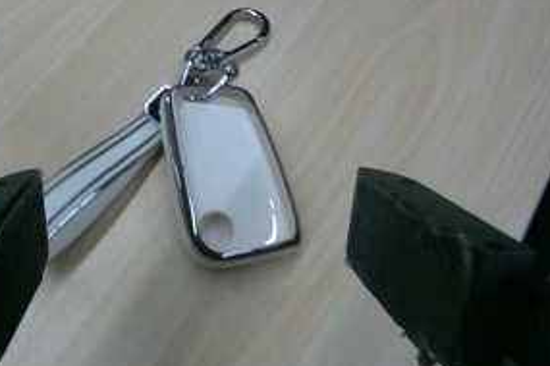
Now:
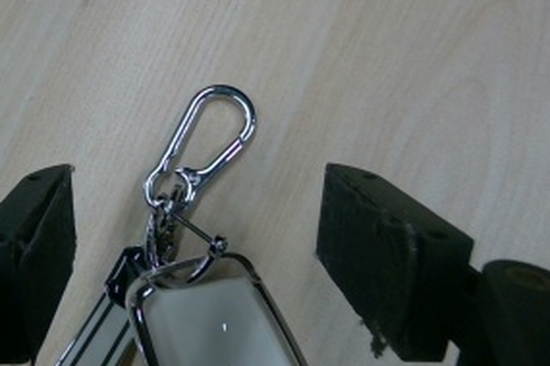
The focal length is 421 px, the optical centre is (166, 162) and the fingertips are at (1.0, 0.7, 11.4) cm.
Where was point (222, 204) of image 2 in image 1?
[238, 78]
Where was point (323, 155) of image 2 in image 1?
[315, 61]
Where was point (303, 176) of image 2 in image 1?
[299, 72]
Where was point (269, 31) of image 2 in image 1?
out of view
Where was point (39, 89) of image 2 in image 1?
[124, 1]
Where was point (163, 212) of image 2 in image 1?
[196, 65]
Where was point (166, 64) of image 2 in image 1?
out of view
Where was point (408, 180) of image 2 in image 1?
[375, 84]
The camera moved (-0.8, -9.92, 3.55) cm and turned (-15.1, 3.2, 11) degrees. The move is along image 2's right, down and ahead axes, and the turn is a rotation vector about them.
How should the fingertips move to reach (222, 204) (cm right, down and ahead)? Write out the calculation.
Match in image 1: (238, 78)
Lens distortion: small
With the camera's turn undone = (238, 78) rotated by (15.1, -3.2, -11) degrees = (190, -57)
Shift in y = -57 - 204 = -261 px
Pixels from centre = -57 - 162 = -219 px
Depth = (focal length * move down - pixels from centre * move ahead) / shift = (421 * (-9.92) - (-219) * 3.55) / (-261) = (-4176.32 - (-777.45)) / (-261) = -3398.87 / (-261) = 13.0 cm
Right of the camera = (x - centre x) * depth / focal length = (222 - 166) * 13.0 / 421 = 1.7 cm
Down from the camera = (y - centre y) * depth / focal length = (204 - 162) * 13.0 / 421 = 1.3 cm
Offset = (right, down, depth) - fingertips = (1.7, 1.3, 13.0) - (1.0, 0.7, 11.4) = (0.7, 0.6, 1.6) cm
Is that point where the fingertips would close? maybe
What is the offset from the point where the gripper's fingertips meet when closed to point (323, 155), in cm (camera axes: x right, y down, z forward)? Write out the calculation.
Match in image 1: (315, 61)
Lens distortion: small
With the camera's turn undone = (315, 61) rotated by (15.1, -3.2, -11) degrees = (269, -92)
Shift in y = -92 - 155 = -247 px
Pixels from centre = -92 - 162 = -254 px
Depth = (focal length * move down - pixels from centre * move ahead) / shift = (421 * (-9.92) - (-254) * 3.55) / (-247) = (-4176.32 - (-901.7)) / (-247) = -3274.62 / (-247) = 13.3 cm
Right of the camera = (x - centre x) * depth / focal length = (323 - 166) * 13.3 / 421 = 5.0 cm
Down from the camera = (y - centre y) * depth / focal length = (155 - 162) * 13.3 / 421 = -0.2 cm
Offset = (right, down, depth) - fingertips = (5.0, -0.2, 13.3) - (1.0, 0.7, 11.4) = (4.0, -0.9, 1.9) cm
Is that point where the fingertips would close? no
